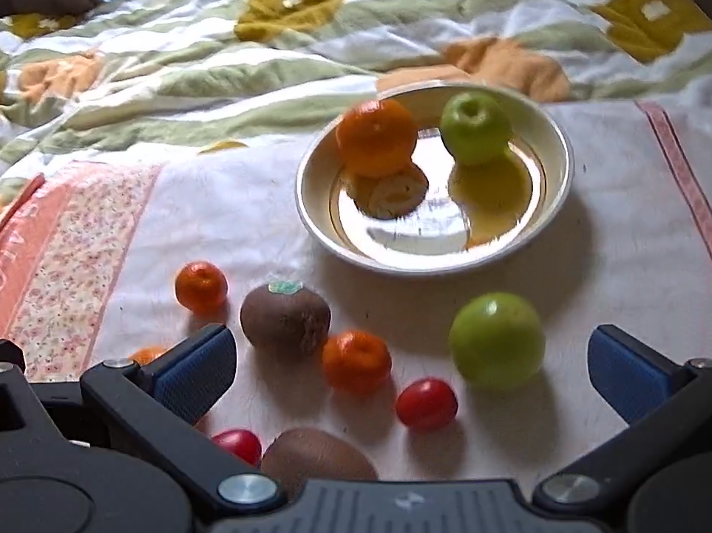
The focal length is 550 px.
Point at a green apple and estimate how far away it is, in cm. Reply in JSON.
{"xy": [495, 337], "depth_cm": 27.7}
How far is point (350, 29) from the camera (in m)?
0.948
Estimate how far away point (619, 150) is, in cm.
42.4
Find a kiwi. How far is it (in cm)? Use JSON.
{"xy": [282, 317], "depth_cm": 31.6}
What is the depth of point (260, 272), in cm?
39.5
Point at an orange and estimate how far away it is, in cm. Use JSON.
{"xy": [376, 133], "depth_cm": 40.5}
